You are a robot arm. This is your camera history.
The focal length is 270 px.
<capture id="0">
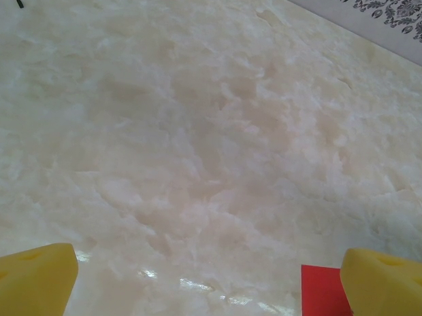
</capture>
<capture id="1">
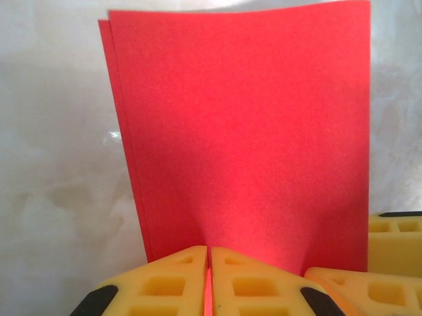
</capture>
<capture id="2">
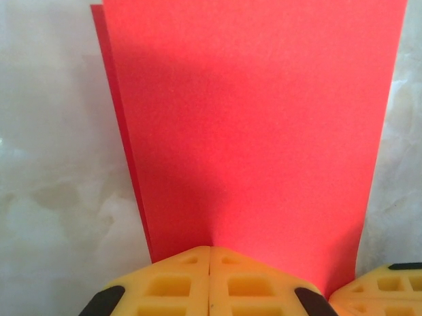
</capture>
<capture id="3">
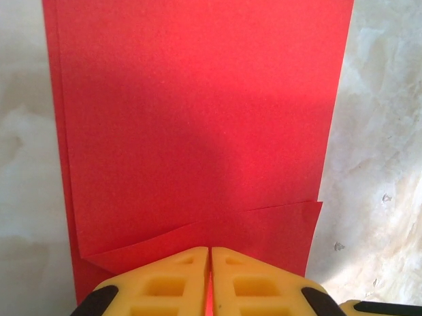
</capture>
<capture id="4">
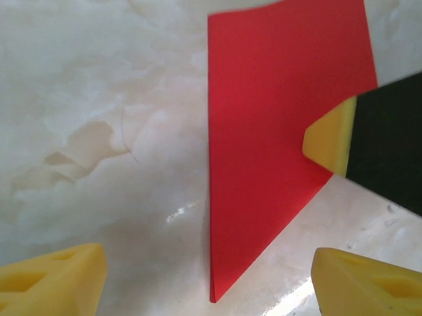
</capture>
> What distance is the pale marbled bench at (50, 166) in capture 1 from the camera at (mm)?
68
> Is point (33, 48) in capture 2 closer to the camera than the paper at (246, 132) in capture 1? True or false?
True
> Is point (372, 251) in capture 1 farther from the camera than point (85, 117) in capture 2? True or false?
True
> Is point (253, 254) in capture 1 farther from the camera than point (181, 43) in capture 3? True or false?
True
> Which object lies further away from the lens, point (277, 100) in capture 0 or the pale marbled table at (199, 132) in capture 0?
point (277, 100) in capture 0
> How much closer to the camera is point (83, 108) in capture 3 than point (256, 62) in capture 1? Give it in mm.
26
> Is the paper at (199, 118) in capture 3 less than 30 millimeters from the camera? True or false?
False
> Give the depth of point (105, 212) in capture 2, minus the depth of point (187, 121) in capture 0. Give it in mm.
-235
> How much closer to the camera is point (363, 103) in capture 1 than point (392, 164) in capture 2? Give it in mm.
37
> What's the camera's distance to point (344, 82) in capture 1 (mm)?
100
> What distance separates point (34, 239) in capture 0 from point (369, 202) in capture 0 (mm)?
384
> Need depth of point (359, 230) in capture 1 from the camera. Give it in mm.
110
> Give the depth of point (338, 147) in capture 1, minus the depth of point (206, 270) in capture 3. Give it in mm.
26
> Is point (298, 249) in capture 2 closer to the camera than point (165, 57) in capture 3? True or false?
False
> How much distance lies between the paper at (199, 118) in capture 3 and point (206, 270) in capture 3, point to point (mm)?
45
